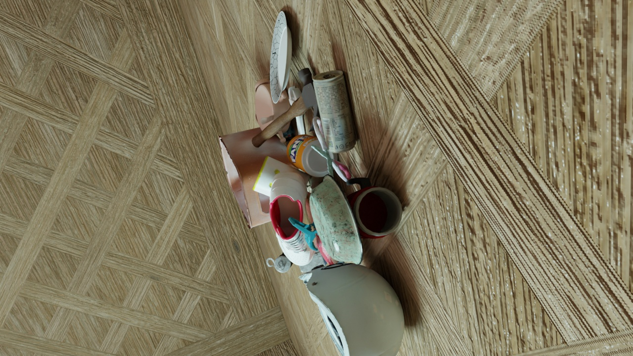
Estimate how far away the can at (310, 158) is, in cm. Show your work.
Edge pixels: (312, 135), (312, 176)
Actual size ≈ 8.9 cm
Size in the image = 176 - 135 = 41 px
Focal length ≈ 450 px
Distance from the camera = focal length × actual size / size in the image = 450 × 8.9 / 41 = 97.7 cm
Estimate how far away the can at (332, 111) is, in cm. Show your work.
Edge pixels: (326, 71), (344, 151)
Actual size ≈ 14.2 cm
Size in the image = √((344 - 326)² + (151 - 71)²) = 82 px
Distance from the camera = focal length × actual size / size in the image = 450 × 14.2 / 82 = 77.9 cm
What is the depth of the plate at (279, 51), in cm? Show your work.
Edge pixels: (283, 11), (275, 104)
Actual size ≈ 19.8 cm
Size in the image = √((283 - 275)² + (104 - 11)²) = 93 px
Distance from the camera = focal length × actual size / size in the image = 450 × 19.8 / 93 = 95.8 cm
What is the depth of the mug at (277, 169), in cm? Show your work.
Edge pixels: (263, 161), (301, 177)
Actual size ≈ 9.2 cm
Size in the image = √((301 - 263)² + (177 - 161)²) = 41 px
Distance from the camera = focal length × actual size / size in the image = 450 × 9.2 / 41 = 101.0 cm
